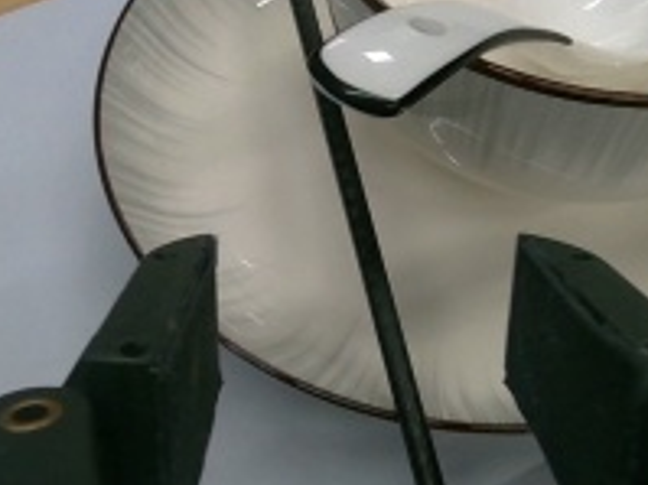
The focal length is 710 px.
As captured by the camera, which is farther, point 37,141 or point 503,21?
point 37,141

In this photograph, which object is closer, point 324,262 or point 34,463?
point 34,463

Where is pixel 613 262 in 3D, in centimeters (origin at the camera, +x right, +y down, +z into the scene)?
(7.0, 0.5, 17.3)

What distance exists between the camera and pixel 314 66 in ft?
0.342

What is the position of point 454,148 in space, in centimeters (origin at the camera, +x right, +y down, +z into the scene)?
(2.6, -1.9, 14.2)

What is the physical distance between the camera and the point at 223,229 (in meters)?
0.179

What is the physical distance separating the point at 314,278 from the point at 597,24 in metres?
0.096

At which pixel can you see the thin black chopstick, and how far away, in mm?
[369, 278], 141 mm

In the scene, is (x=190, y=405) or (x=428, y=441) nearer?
(x=190, y=405)

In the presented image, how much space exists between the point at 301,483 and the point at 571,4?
5.35 inches

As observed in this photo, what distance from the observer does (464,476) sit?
156 mm

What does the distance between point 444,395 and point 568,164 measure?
0.171 feet

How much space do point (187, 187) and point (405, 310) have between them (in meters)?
0.064

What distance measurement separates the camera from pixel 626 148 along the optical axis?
0.125 m

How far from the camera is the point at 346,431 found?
16.2 cm

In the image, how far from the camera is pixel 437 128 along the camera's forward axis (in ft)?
0.451

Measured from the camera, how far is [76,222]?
19.3 centimetres

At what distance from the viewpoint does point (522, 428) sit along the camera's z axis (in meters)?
0.130
